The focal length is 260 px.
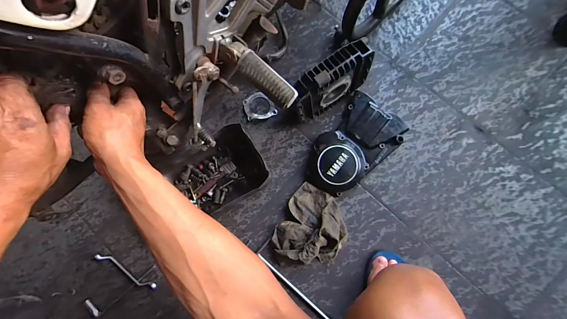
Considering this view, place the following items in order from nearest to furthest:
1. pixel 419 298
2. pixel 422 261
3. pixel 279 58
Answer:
pixel 419 298 < pixel 422 261 < pixel 279 58

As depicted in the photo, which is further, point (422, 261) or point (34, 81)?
point (422, 261)

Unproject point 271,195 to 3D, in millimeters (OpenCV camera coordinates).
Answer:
(-31, 93, 672)

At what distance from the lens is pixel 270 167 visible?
2.217ft

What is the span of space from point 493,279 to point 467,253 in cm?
7.5

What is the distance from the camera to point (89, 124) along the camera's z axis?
0.959ft

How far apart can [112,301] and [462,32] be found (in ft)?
3.805

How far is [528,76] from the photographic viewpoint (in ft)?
2.071

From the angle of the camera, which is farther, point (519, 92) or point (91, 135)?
point (519, 92)

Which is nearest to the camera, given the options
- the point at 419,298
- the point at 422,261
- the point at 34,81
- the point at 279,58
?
the point at 419,298

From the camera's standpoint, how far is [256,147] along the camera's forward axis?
68.5 centimetres

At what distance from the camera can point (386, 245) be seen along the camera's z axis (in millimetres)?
631

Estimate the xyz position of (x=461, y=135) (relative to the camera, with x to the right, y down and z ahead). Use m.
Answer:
(0.428, -0.057, 0.619)

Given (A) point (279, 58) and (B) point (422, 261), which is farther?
(A) point (279, 58)

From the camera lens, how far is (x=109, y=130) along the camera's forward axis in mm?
296

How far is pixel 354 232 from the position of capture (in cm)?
63.6

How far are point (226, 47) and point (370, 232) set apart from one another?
0.526m

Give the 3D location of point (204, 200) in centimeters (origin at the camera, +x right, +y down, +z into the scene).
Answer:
(-20.9, 10.8, 68.0)

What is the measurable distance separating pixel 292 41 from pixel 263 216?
1.565 feet

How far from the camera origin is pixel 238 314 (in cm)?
28.0

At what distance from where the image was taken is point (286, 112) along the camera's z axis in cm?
68.6

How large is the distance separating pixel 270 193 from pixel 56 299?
65.8 centimetres

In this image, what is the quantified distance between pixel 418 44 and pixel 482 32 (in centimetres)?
15.7
